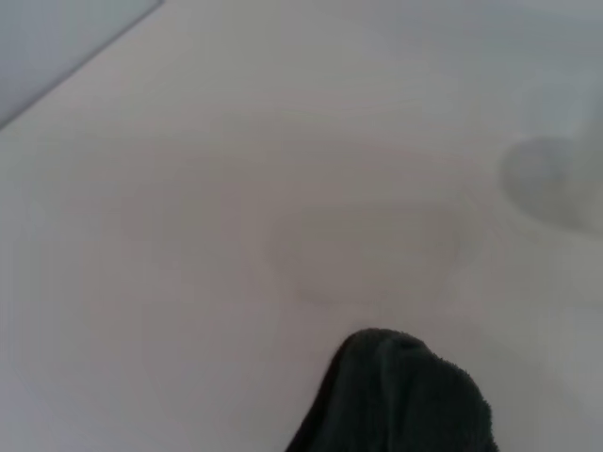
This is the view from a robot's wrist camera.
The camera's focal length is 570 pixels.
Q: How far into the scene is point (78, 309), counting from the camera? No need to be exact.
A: 26 centimetres
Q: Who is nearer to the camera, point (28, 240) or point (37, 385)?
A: point (37, 385)
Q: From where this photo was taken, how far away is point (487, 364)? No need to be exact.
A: 24 centimetres
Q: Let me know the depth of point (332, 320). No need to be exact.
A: 26 centimetres
